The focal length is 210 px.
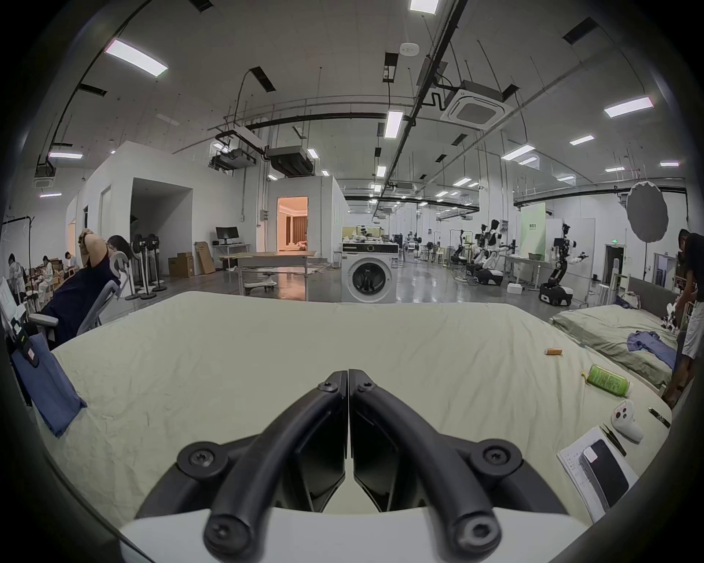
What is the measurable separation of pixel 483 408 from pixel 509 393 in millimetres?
91

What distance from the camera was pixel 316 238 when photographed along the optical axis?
6890 mm

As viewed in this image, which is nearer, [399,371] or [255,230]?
[399,371]

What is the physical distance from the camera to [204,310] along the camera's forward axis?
0.793 metres

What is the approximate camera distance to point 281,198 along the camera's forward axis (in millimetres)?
6704

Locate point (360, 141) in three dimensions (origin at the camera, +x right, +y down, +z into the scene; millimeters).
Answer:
(365, -5879, 7433)

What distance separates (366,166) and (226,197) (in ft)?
19.821

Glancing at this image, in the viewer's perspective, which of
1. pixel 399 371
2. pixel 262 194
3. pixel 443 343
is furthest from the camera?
pixel 262 194

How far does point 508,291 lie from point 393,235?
5.198m

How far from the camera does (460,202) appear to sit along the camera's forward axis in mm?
7770

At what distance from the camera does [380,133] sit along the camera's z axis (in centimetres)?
675.5

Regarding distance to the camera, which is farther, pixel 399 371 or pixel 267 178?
pixel 267 178

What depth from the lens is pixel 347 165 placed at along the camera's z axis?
862.9 centimetres

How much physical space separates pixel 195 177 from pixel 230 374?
6.023m

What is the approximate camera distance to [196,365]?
0.420m

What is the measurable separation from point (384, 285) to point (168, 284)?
4.667 m

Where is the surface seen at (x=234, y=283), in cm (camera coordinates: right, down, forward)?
(-244.9, 3.0, 391.4)

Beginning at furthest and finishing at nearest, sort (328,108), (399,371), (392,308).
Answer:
(328,108) → (392,308) → (399,371)

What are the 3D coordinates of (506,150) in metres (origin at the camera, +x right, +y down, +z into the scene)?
(5.451, -4.639, 5.044)

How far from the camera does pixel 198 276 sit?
14.497ft

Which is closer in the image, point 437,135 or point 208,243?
point 208,243

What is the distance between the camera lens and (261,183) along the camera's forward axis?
6052 mm

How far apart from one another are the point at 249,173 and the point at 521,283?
889.9 centimetres
